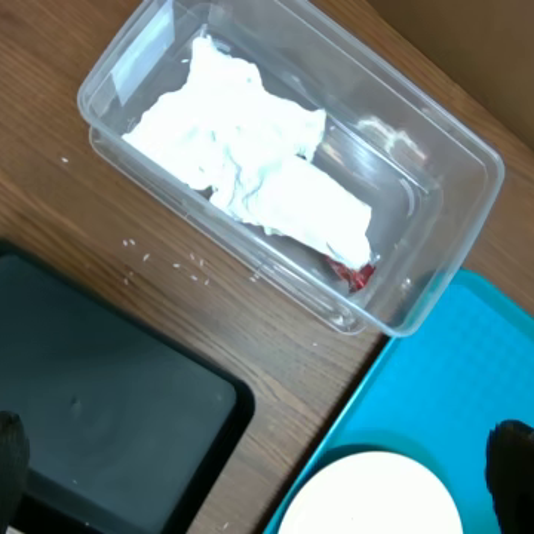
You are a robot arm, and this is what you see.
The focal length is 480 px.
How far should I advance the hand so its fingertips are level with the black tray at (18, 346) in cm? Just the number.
27.0
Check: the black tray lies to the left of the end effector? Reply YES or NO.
YES
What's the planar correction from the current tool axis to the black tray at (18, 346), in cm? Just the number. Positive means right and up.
-20.9, -17.0
